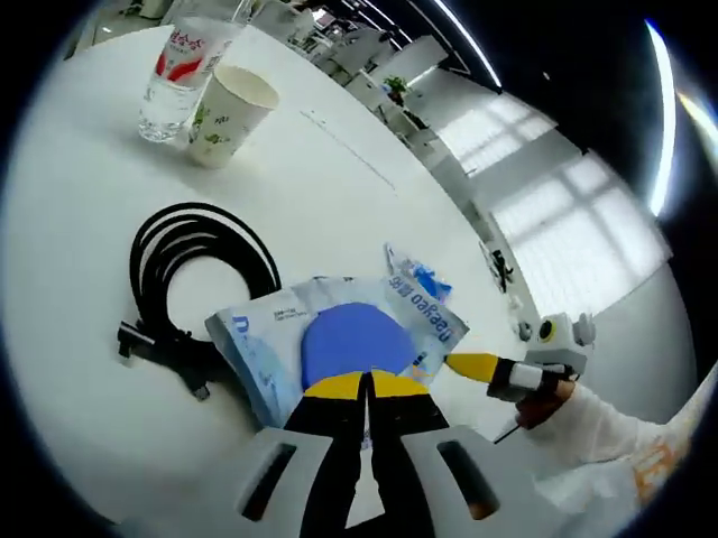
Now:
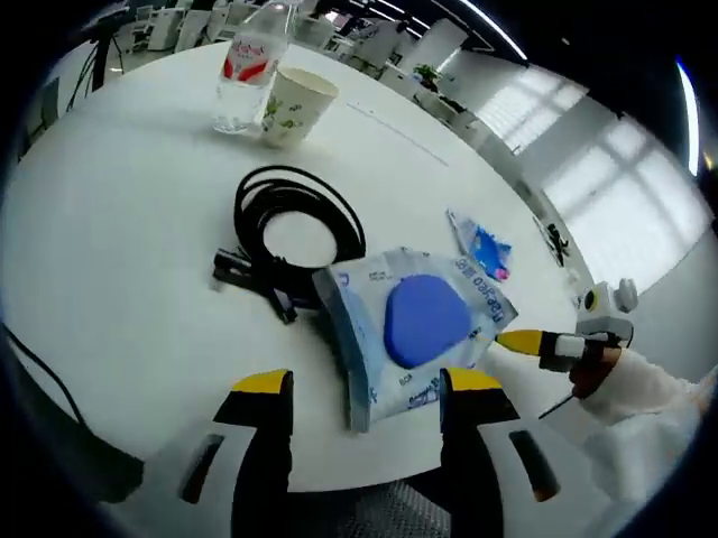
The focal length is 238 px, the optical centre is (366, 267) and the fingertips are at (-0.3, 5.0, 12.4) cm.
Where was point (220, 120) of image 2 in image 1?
[147, 125]
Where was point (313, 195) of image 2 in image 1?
[226, 236]
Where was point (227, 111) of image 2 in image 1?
[155, 115]
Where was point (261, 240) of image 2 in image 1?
[165, 303]
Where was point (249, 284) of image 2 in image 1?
[157, 358]
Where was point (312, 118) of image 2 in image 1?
[240, 133]
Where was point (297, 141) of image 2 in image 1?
[224, 158]
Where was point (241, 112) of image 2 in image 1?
[170, 117]
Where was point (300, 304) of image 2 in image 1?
[210, 379]
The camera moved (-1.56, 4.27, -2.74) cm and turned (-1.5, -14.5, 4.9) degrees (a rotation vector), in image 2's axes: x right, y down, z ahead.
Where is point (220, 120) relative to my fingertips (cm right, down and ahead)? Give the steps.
Match in image 1: (147, 125)
Lens distortion: too large to triangulate
Depth by eye ≈ 17.7 cm
Right of the camera ≈ -15.3 cm
Down from the camera ≈ -15.4 cm
From the fingertips = (right, down, depth) - fingertips = (-15.3, -15.4, 17.7) - (-0.3, 5.0, 12.4) = (-15.0, -20.4, 5.3) cm
Between the fingers? no
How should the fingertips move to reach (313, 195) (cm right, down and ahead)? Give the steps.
Match in image 1: (226, 236)
Lens distortion: large, but it has little effect on this depth
Corrected for the turn = (226, 236) rotated by (1.5, 14.5, -4.9) degrees = (295, 242)
Disparity in y = 242 - 195 = 47 px
Pixels from centre = 242 - 267 = -25 px
Depth = (focal length * move down - pixels from centre * move ahead) / disparity = (238 * 4.27 - (-25) * (-2.74)) / 47 = (1016.26 - 68.5) / 47 = 947.76 / 47 = 20.2 cm
Right of the camera ≈ -4.8 cm
Down from the camera ≈ -6.5 cm
From the fingertips = (right, down, depth) - fingertips = (-4.8, -6.5, 20.2) - (-0.3, 5.0, 12.4) = (-4.5, -11.5, 7.8) cm
Between the fingers? no
